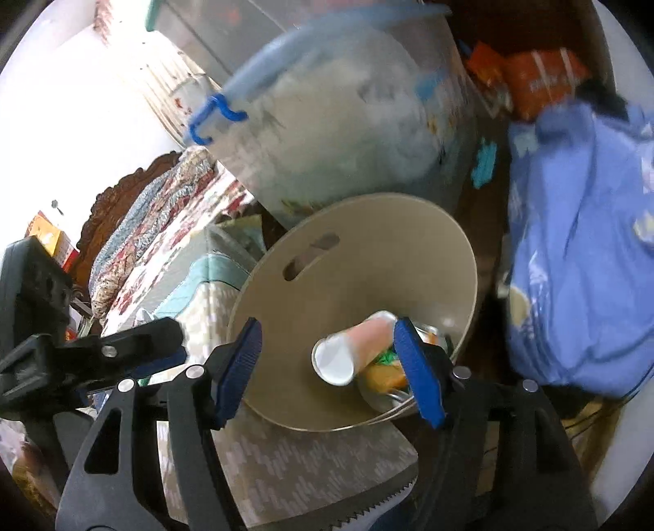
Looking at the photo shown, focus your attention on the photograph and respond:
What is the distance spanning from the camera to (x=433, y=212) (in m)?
0.184

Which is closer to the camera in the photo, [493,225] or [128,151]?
[493,225]

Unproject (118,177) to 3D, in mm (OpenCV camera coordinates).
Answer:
(-1962, -800, 1663)

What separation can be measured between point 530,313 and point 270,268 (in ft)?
1.048

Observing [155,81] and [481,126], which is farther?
[155,81]

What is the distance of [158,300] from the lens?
1.232 feet

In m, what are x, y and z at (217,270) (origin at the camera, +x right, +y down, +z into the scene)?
(-0.150, 0.011, 0.323)

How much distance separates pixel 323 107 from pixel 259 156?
0.542 ft

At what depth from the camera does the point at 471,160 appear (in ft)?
1.508

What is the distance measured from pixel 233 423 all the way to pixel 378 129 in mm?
303

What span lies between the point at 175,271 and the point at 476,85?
36.54 inches

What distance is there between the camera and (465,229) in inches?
15.96

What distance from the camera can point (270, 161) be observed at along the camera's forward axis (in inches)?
14.28

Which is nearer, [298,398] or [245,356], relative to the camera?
[245,356]

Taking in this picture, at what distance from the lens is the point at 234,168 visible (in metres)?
0.458

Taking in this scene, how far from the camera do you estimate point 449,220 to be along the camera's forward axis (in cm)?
16.6

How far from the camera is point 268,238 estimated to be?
63.6cm
